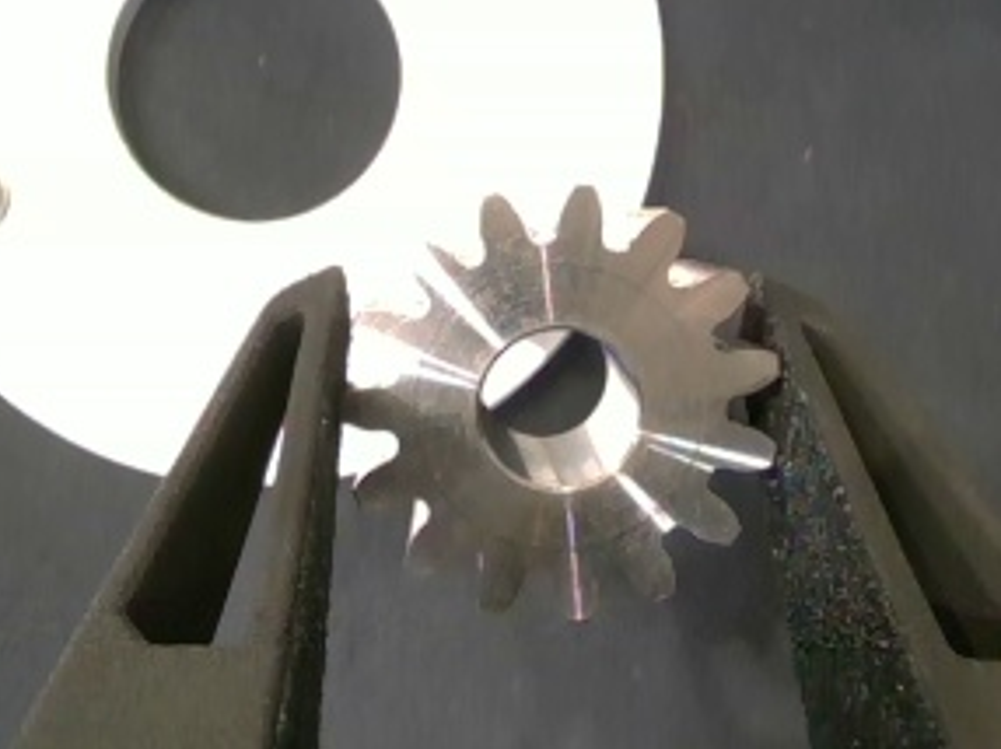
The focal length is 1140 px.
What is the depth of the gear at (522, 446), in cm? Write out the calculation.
Real span ≈ 4.0 cm
Edges: (409, 546), (722, 270)
Span in pixels = √((722 − 409)² + (546 − 270)²) = 417 px
Depth = focal length × real span / span in pixels = 1140 × 4.0 / 417 = 10.9 cm
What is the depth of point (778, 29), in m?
0.20
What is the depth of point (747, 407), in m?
0.11
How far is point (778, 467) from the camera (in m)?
0.11
